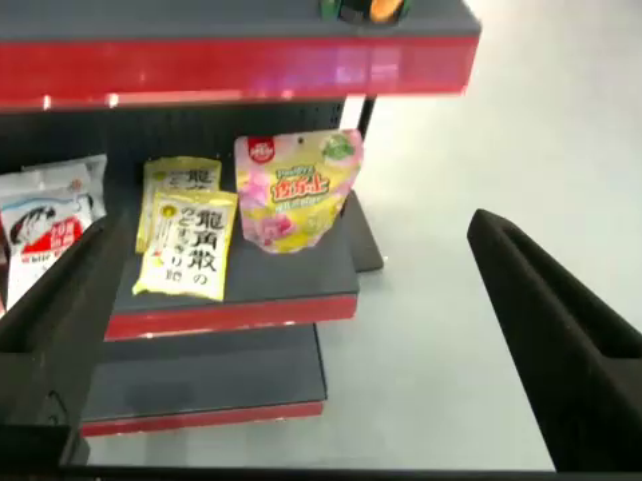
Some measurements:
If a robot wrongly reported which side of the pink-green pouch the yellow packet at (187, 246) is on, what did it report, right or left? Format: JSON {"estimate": "right"}
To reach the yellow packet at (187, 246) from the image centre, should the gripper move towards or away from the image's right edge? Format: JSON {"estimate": "away from"}
